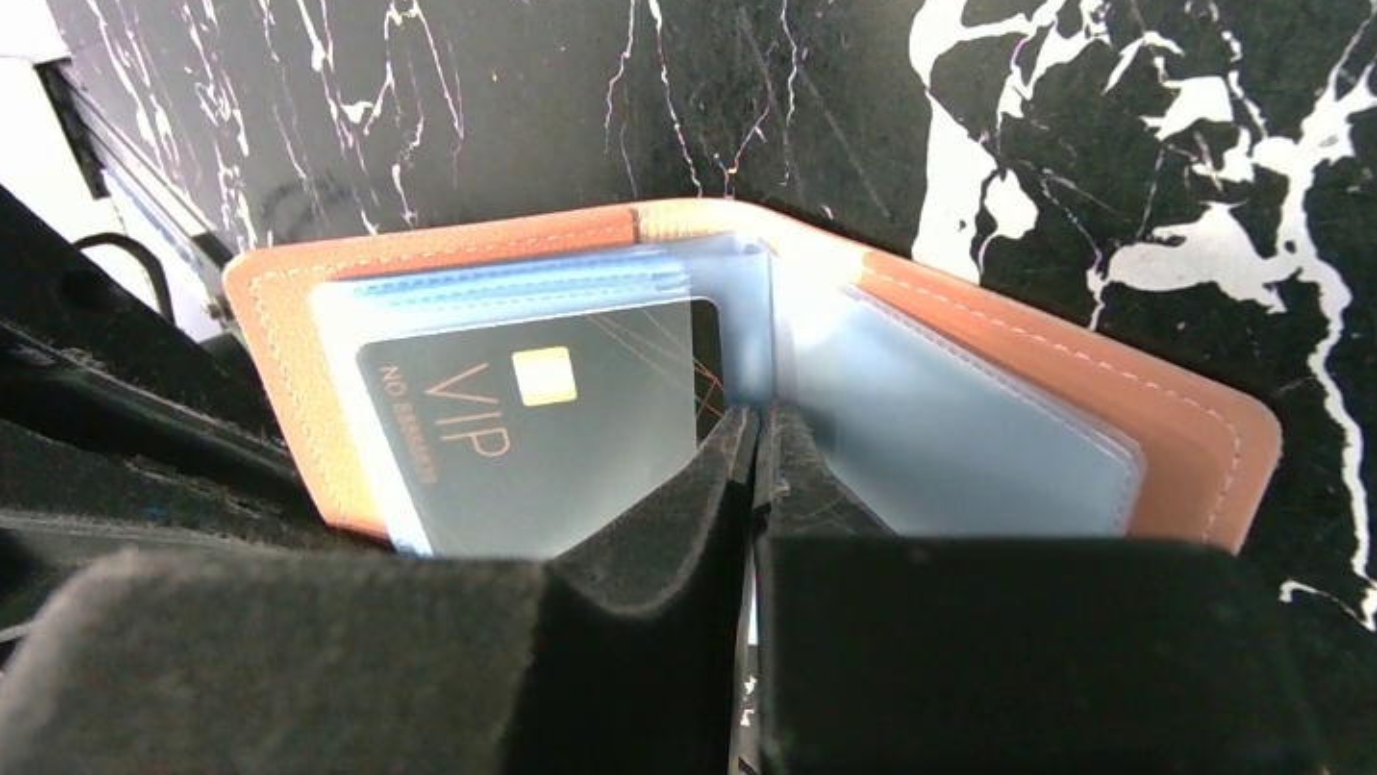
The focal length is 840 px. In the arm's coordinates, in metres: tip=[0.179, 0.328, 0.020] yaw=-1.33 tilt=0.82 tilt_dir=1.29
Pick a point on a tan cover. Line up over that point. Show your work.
Tan cover: pixel (1204, 429)
Spot straight below the gripper: (783, 404)
Gap right in the picture ≈ 0.070 m
Gap up in the picture ≈ 0.030 m, after correcting for the viewing angle (in raw pixels, the point is below the landing spot)
Picture right, in the arm's axes = (cos(yaw), sin(yaw)) = (cos(-1.33), sin(-1.33)) = (0.238, -0.971)
Picture up, in the arm's axes = (-sin(yaw), cos(yaw)) = (0.971, 0.238)
Move = gap right · picture right + gap up · picture up = 0.070 · (0.238, -0.971) + 0.030 · (0.971, 0.238) = (0.046, -0.061) m
Target = tip + move = (0.179, 0.328) + (0.046, -0.061) = (0.225, 0.267) m
Length of the move = √(0.046² + (-0.061)²) = 0.076 m
Lined up before the move (within 0.02 m)? 0.076 ≥ 0.02, so no
